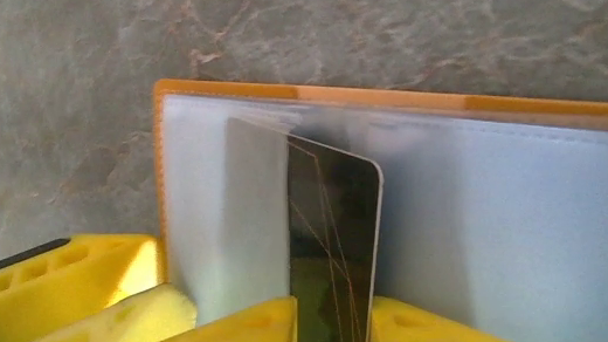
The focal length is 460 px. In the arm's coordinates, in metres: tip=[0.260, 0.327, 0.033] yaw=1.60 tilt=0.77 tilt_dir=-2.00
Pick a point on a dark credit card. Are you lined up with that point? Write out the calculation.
Dark credit card: pixel (331, 221)
Spot straight below the gripper: (335, 319)
Gap right in the image ≈ -0.001 m
Gap up in the image ≈ 0.020 m
Image right, in the arm's axes = (cos(yaw), sin(yaw)) = (cos(1.60), sin(1.60)) = (-0.029, 1.000)
Image up, in the arm's axes = (-sin(yaw), cos(yaw)) = (-1.000, -0.029)
Move = gap right * image right + gap up * image up = -0.001 * (-0.029, 1.000) + 0.020 * (-1.000, -0.029) = (-0.020, -0.002) m
Target = tip + move = (0.260, 0.327) + (-0.020, -0.002) = (0.240, 0.325) m
Length of the move = sqrt((-0.020)^2 + (-0.002)^2) = 0.02010 m
Lined up (within 0.02 m)? 0.02010 >= 0.02, so no
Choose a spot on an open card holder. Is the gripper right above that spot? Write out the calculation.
Open card holder: pixel (422, 98)
Spot straight below the gripper: (335, 319)
Gap right in the image ≈ 0.010 m
Gap up in the image ≈ 0.044 m
Image right, in the arm's axes = (cos(yaw), sin(yaw)) = (cos(1.60), sin(1.60)) = (-0.029, 1.000)
Image up, in the arm's axes = (-sin(yaw), cos(yaw)) = (-1.000, -0.029)
Move = gap right * image right + gap up * image up = 0.010 * (-0.029, 1.000) + 0.044 * (-1.000, -0.029) = (-0.044, 0.009) m
Target = tip + move = (0.260, 0.327) + (-0.044, 0.009) = (0.216, 0.336) m
Length of the move = sqrt((-0.044)^2 + 0.009^2) = 0.045 m
Lined up (within 0.02 m)? 0.045 >= 0.02, so no
